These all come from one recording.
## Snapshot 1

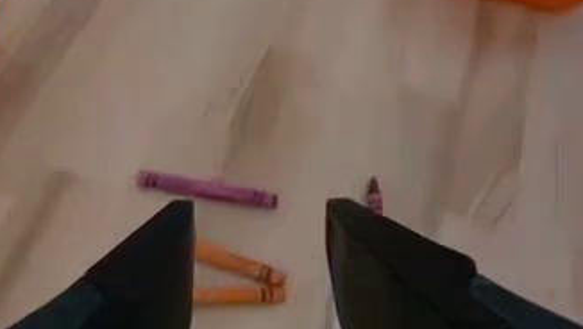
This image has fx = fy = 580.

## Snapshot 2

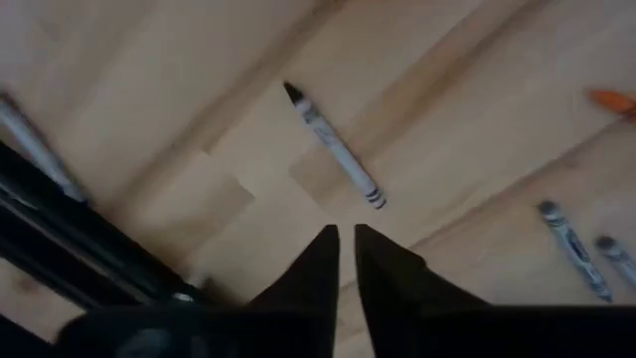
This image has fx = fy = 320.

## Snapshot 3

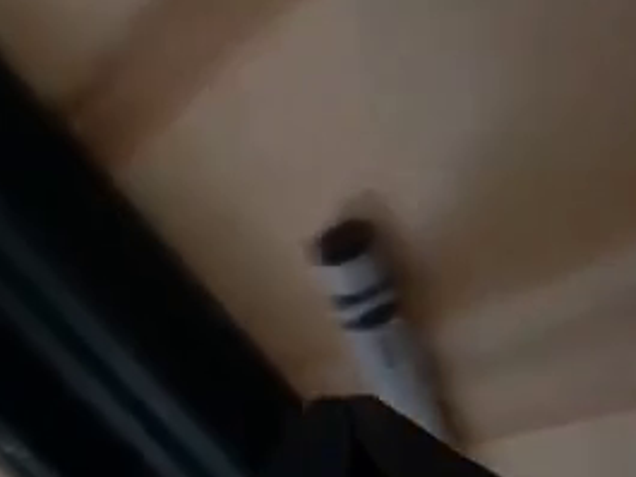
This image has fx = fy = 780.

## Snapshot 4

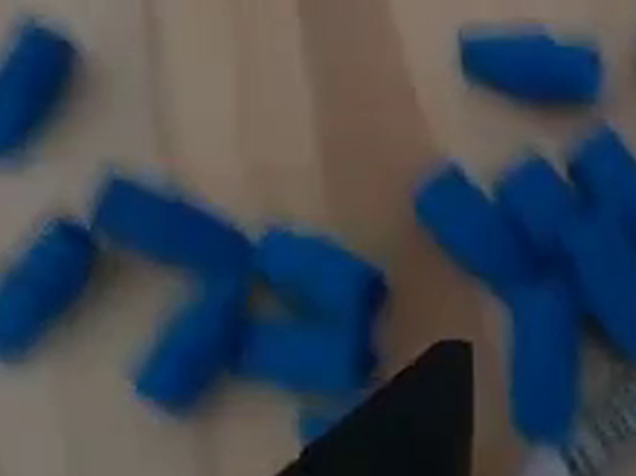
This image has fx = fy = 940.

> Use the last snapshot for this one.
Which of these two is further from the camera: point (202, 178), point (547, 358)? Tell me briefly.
Point (202, 178).
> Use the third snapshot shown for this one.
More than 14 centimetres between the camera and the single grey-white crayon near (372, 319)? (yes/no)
No.
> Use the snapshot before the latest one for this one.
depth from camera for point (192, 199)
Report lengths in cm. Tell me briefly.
Maybe 11.9 centimetres.
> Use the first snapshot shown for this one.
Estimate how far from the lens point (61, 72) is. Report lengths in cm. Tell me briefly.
It's about 32.5 centimetres away.
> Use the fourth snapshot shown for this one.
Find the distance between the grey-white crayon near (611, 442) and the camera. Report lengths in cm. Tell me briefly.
14.2 centimetres from the camera.
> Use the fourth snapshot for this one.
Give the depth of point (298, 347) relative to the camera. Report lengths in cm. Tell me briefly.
Maybe 14.8 centimetres.
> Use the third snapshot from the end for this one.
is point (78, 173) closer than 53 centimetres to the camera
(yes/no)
Yes.
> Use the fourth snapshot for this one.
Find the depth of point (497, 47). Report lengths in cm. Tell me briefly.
It's 15.7 centimetres away.
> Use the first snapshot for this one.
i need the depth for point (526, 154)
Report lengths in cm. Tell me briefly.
It's roughly 41.6 centimetres from the lens.
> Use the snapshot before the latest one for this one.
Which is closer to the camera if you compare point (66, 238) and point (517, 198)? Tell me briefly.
The nearer one is point (517, 198).
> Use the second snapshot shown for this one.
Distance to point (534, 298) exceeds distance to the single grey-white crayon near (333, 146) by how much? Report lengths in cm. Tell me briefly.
My estimate is 3.6 centimetres.
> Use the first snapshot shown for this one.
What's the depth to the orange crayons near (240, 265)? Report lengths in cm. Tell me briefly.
It's roughly 31.4 centimetres from the lens.
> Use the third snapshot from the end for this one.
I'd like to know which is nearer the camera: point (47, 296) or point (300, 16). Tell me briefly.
Closer: point (300, 16)
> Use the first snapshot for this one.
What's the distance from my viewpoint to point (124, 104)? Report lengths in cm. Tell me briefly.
Depth: 33.1 centimetres.
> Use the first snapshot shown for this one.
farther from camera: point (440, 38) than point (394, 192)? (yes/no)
Yes.
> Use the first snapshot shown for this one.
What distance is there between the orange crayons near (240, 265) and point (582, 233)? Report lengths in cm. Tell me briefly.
Looks like 23.4 centimetres.
